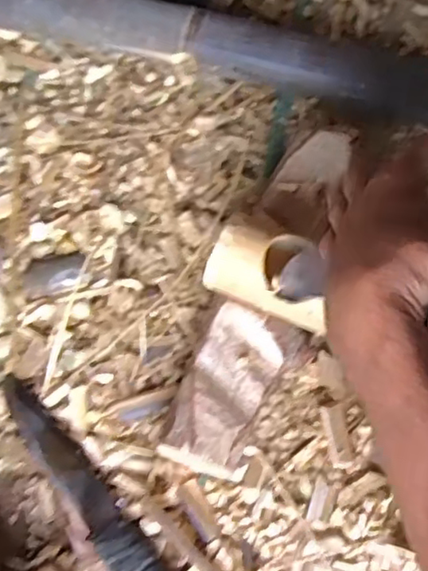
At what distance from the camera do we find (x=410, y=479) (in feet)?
0.916

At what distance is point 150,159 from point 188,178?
42mm

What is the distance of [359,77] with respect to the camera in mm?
616

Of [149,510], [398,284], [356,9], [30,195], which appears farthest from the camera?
[356,9]

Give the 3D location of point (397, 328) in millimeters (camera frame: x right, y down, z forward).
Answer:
(88, 21, 295)

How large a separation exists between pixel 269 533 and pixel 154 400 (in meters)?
0.153

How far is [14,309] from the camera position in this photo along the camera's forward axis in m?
0.574

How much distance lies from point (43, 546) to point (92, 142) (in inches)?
14.72

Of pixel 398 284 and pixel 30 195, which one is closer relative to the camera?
pixel 398 284

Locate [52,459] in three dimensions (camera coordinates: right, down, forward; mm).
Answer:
(-136, 149, 524)

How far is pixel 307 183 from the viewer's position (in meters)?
0.566

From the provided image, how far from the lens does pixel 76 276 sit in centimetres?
58.3

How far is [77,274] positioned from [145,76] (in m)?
0.222

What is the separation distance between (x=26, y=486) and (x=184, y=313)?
204 mm

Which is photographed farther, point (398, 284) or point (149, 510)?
point (149, 510)

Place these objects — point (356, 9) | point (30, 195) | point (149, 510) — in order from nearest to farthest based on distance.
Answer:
point (149, 510), point (30, 195), point (356, 9)

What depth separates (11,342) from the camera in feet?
1.853

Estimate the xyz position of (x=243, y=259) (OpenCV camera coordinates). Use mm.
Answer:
(24, -18, 491)

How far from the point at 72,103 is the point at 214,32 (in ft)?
0.511

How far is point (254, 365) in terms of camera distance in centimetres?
52.7

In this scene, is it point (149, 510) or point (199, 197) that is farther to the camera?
point (199, 197)

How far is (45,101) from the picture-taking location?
646 mm

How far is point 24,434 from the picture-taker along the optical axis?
0.535 meters
